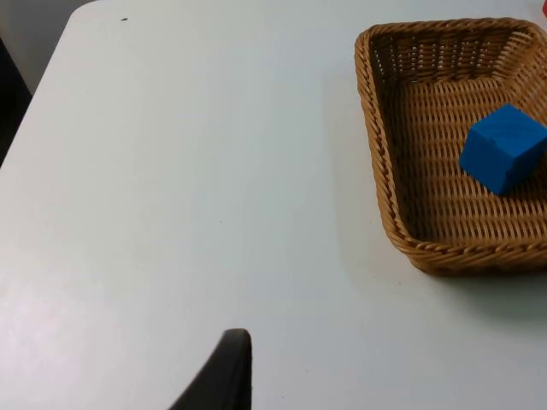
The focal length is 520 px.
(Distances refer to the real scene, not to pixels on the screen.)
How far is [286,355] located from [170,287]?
0.398 ft

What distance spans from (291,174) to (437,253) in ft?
0.610

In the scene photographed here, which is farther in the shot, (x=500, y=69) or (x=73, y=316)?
(x=500, y=69)

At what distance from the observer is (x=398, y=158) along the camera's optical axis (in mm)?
531

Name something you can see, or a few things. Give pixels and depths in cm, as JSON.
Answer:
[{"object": "brown woven wicker basket", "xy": [389, 163], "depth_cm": 45.7}, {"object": "blue cube", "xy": [503, 148], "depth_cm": 45.6}]

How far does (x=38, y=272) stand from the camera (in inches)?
18.93

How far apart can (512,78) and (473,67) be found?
4.3cm

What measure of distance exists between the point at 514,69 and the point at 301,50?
0.823 feet

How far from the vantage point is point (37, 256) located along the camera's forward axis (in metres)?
0.492

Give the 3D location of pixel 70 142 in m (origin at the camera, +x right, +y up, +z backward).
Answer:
(-0.229, 0.080, -0.587)

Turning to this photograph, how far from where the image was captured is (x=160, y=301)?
0.455 m

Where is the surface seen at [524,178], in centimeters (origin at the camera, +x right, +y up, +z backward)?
(23.3, 3.4, -49.8)

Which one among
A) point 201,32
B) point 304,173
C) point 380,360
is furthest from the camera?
point 201,32

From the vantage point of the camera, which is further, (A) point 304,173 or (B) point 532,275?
(A) point 304,173

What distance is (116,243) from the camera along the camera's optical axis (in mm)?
496

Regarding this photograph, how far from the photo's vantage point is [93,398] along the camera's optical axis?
40.7cm

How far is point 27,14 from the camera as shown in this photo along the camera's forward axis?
2.918ft

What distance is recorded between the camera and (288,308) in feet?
1.455
